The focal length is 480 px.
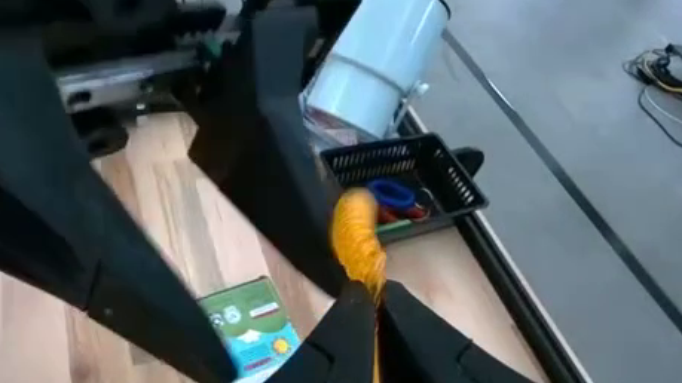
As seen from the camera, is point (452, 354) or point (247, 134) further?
point (247, 134)

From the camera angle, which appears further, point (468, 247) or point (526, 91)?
point (526, 91)

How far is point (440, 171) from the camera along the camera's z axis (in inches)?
22.13

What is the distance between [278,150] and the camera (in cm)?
13.1

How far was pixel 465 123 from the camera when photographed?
84.30 inches

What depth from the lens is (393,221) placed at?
1.693 feet

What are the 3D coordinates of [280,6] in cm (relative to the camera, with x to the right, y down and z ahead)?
(-2.0, -5.9, 15.7)

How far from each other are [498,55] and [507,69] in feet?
0.375

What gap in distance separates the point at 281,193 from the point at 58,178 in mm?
57

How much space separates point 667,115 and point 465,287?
2.789m

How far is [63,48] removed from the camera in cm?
11.6

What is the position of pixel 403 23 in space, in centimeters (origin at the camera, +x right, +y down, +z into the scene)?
(6.0, -16.4, 48.1)

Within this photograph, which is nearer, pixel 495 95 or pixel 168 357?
pixel 168 357

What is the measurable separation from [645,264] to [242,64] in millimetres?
2133

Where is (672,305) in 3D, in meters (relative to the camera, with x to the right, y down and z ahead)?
(1.213, 0.418, 1.770)

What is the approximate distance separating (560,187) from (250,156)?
2.119 meters

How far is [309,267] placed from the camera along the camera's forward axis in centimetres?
13.3

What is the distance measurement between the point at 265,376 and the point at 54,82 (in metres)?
0.313

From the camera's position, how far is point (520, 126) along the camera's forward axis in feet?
7.345

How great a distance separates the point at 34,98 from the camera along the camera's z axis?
0.091 m

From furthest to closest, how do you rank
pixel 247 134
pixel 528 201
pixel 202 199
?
pixel 528 201 > pixel 202 199 > pixel 247 134

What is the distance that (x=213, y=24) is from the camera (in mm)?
146

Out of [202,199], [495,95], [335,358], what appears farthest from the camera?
[495,95]
